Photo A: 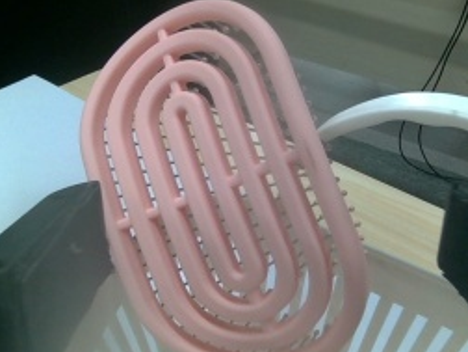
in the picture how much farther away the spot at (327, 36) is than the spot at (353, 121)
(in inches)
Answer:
48.7 inches
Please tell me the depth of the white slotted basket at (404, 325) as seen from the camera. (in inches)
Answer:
5.9 inches
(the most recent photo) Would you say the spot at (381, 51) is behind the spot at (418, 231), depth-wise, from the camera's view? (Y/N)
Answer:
Y
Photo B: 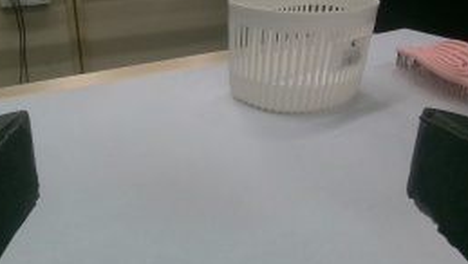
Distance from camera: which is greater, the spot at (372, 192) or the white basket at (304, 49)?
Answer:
The white basket at (304, 49)
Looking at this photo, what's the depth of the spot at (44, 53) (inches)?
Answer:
53.1 inches
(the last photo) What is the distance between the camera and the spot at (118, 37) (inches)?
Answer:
59.6 inches
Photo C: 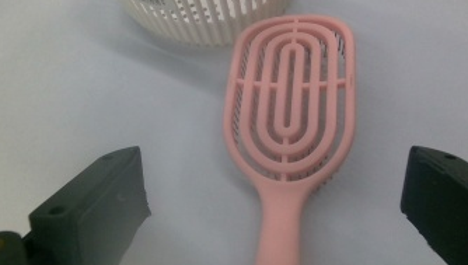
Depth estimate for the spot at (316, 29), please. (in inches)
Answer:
7.3 inches
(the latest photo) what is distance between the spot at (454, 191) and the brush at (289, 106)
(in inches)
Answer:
4.3 inches
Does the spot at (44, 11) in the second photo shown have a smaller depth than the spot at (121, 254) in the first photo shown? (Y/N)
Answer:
N
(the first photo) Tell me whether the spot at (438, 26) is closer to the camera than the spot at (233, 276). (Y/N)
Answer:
N
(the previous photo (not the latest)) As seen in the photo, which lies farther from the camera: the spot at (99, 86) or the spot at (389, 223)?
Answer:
The spot at (99, 86)
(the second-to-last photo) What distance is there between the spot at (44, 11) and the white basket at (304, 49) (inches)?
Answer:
48.4 inches
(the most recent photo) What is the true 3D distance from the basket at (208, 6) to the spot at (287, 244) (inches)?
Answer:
5.7 inches
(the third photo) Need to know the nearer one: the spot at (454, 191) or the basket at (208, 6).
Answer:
The spot at (454, 191)
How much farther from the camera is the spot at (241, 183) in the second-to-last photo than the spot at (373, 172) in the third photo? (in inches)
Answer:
4.5 inches
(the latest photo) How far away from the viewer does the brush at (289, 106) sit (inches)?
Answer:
6.9 inches
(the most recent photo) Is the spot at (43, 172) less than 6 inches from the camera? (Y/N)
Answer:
N
